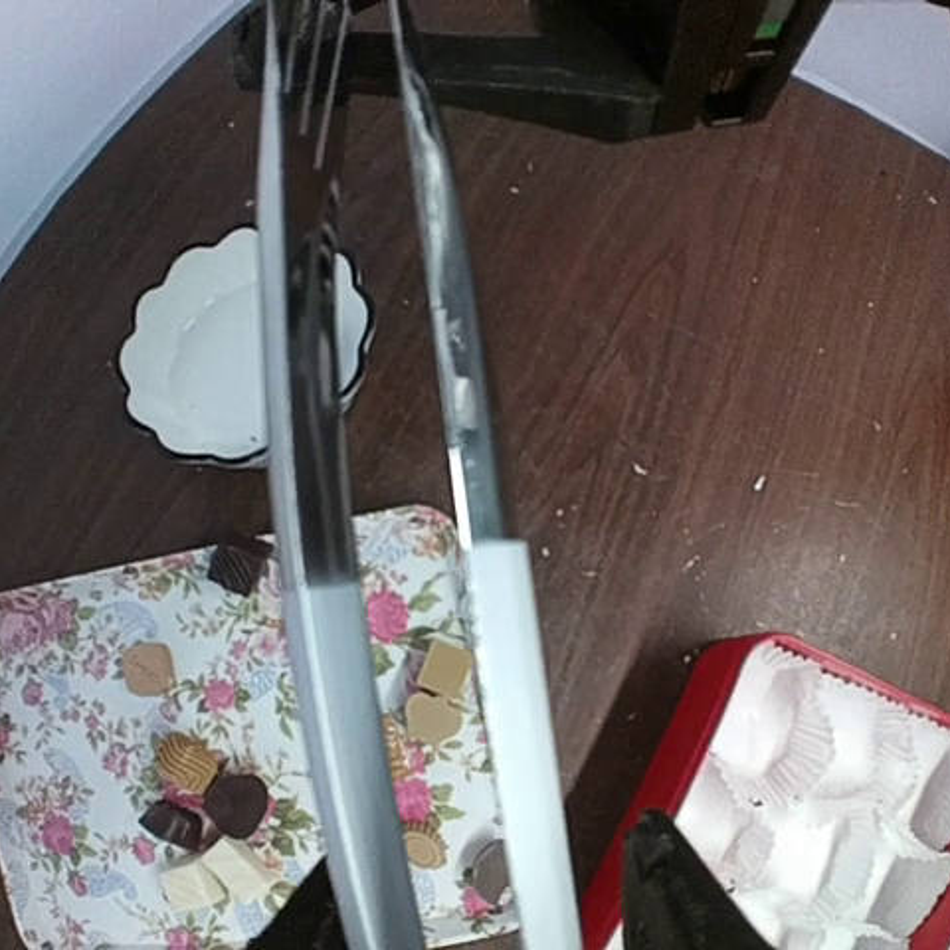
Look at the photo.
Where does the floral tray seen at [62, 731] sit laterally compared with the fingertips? left by 243 millimetres
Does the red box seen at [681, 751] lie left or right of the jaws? right
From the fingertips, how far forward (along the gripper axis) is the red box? 141 millimetres
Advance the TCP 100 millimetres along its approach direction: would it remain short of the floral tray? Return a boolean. true
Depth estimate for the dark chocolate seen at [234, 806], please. 273 millimetres
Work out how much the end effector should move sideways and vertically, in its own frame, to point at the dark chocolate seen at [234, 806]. left by 129 millimetres, then down by 160 millimetres
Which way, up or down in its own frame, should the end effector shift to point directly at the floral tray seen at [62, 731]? down
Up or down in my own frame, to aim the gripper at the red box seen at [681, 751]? down
